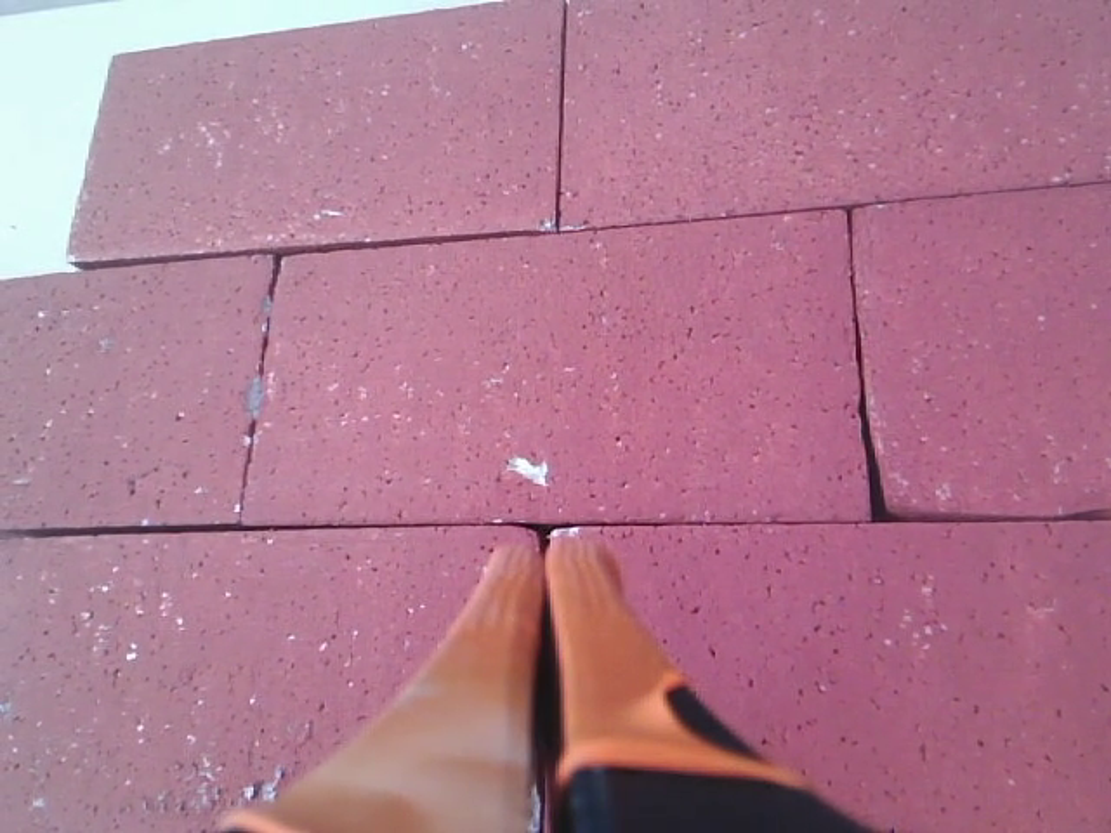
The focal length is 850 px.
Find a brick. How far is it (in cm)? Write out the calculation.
Location: (669, 365)
Endpoints: (268, 371), (855, 366)
Apparent size = sqrt((855 - 268)^2 + (371 - 366)^2) = 587 px
Physical size ≈ 23.2 cm
Distance = focal length * physical size / apparent size = 850 * 23.2 / 587 = 33.6 cm
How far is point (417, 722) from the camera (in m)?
0.07
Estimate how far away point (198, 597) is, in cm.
33.3
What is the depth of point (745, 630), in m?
0.28
